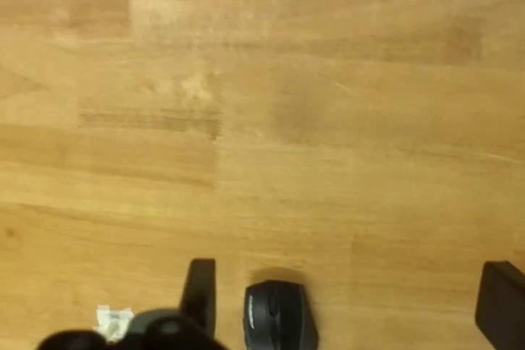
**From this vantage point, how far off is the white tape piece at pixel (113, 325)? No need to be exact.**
Around 552 millimeters.

